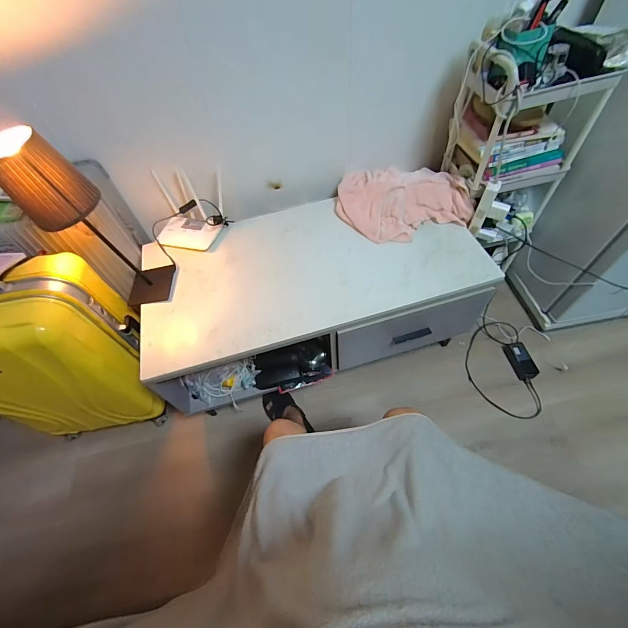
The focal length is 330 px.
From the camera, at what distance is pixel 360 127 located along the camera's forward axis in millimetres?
1018

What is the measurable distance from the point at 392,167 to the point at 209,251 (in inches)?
26.30

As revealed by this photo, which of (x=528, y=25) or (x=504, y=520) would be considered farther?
(x=528, y=25)

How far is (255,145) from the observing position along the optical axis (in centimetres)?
103.4

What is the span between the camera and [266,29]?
2.843ft

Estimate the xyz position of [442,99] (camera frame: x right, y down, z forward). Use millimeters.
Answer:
(379, -634, 971)

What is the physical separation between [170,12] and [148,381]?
0.906m

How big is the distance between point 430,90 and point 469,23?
0.522 feet

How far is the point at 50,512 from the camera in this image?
1.049m

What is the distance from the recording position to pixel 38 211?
63.7 centimetres

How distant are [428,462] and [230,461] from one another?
0.695 metres

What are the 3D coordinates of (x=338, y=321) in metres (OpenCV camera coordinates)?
(0.066, 0.019, 0.901)

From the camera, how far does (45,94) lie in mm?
807

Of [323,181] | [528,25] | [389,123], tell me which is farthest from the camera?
[323,181]

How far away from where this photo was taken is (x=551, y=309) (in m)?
1.296

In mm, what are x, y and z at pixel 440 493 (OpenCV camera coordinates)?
(220, 312, 572)

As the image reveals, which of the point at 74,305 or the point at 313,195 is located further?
the point at 313,195

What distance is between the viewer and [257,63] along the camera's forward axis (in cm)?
91.0

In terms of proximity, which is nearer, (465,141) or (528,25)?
(528,25)

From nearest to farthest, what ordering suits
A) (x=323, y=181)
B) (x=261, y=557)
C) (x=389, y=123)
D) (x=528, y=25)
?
(x=261, y=557), (x=528, y=25), (x=389, y=123), (x=323, y=181)

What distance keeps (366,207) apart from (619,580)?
970 millimetres

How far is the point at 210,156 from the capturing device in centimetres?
100.5

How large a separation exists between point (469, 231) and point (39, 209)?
1089mm
